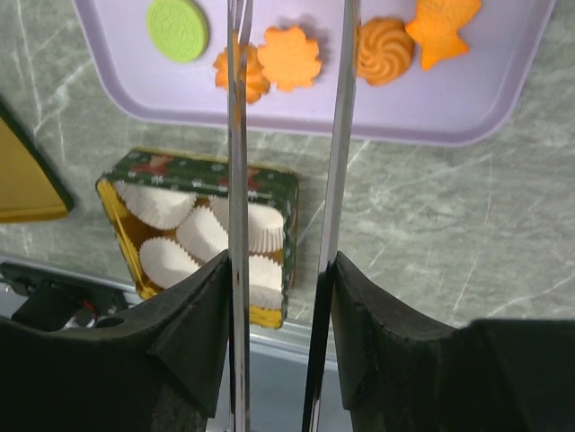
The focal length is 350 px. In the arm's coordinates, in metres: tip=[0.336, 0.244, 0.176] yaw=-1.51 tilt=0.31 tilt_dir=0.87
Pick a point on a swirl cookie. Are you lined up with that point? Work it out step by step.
Swirl cookie: pixel (386, 47)
Going straight down, the gripper lands at: (335, 116)
Offset right in the image: about 0.030 m
Offset up in the image: about 0.053 m
Image right, in the arm's axes = (cos(yaw), sin(yaw)) = (cos(-1.51), sin(-1.51)) = (0.061, -0.998)
Image up, in the arm's axes = (-sin(yaw), cos(yaw)) = (0.998, 0.061)
Move = offset right * image right + offset up * image up = 0.030 * (0.061, -0.998) + 0.053 * (0.998, 0.061) = (0.055, -0.027) m
Target = tip + move = (0.336, 0.244) + (0.055, -0.027) = (0.391, 0.217) m
Length of the move = sqrt(0.055^2 + (-0.027)^2) = 0.061 m
Lined up (within 0.02 m)? 0.061 >= 0.02, so no
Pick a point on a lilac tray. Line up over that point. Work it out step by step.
Lilac tray: pixel (450, 105)
Going straight down, the gripper lands at: (335, 116)
Offset right in the image: about 0.080 m
Offset up in the image: about 0.014 m
Image right, in the arm's axes = (cos(yaw), sin(yaw)) = (cos(-1.51), sin(-1.51)) = (0.061, -0.998)
Image up, in the arm's axes = (-sin(yaw), cos(yaw)) = (0.998, 0.061)
Move = offset right * image right + offset up * image up = 0.080 * (0.061, -0.998) + 0.014 * (0.998, 0.061) = (0.019, -0.079) m
Target = tip + move = (0.336, 0.244) + (0.019, -0.079) = (0.355, 0.165) m
Length of the move = sqrt(0.019^2 + (-0.079)^2) = 0.081 m
Lined up before moving (within 0.02 m)? 0.081 >= 0.02, so no
